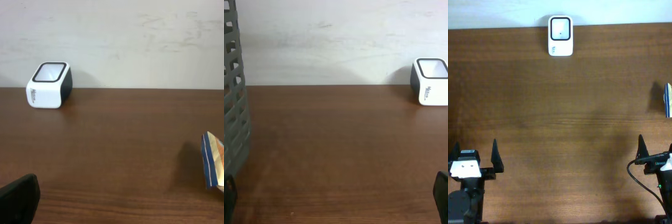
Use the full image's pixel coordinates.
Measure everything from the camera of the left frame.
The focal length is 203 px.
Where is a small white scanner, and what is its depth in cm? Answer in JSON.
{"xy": [50, 84], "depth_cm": 50.3}
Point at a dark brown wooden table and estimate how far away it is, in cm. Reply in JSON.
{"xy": [124, 143], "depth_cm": 39.7}
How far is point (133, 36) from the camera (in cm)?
56.9
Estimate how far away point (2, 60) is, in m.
0.618
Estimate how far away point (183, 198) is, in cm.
28.6
